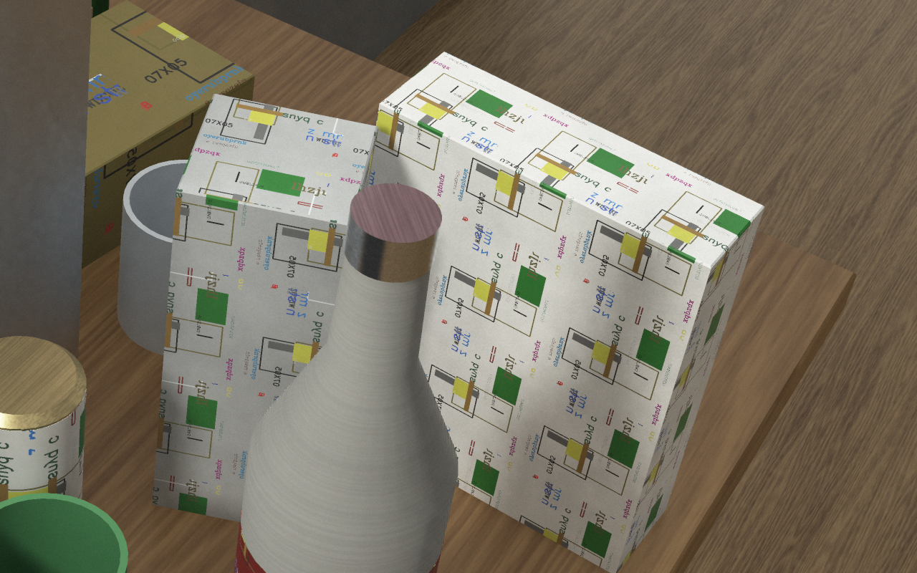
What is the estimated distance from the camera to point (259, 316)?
33.36 inches

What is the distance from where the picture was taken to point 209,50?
1102 millimetres

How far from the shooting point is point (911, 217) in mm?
2721

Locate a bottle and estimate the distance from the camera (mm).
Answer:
(358,418), 677 mm

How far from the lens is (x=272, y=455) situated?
2.288 feet

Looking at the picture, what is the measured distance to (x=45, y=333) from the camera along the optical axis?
36.63 inches

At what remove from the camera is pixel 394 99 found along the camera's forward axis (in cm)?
87.0

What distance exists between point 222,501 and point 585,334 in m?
0.190

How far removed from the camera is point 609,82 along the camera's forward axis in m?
2.854

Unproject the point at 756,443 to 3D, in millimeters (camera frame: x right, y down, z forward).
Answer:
(155, 82, 1041)

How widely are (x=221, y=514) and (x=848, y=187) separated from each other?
76.68 inches

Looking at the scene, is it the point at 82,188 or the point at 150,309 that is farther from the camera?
the point at 150,309

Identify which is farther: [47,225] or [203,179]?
[47,225]

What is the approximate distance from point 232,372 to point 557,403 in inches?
5.84

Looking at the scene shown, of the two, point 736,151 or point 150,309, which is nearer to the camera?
point 150,309

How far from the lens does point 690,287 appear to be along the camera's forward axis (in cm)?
82.8

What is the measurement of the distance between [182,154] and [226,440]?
0.227 m

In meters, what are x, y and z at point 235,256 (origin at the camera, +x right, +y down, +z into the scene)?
(-0.093, -0.013, 0.827)
